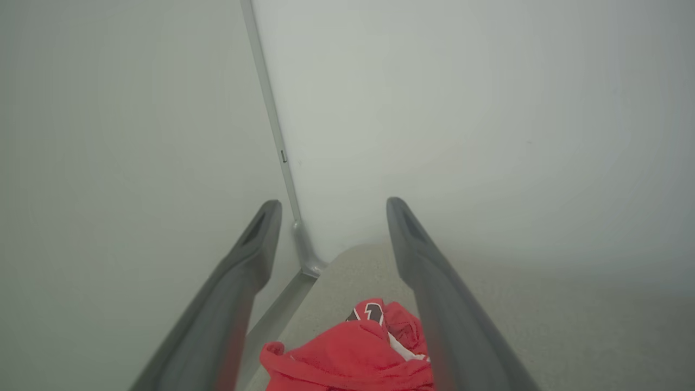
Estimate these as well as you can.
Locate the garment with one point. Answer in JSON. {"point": [353, 353]}
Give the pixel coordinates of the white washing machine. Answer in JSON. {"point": null}
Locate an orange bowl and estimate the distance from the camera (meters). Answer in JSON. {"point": null, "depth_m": null}
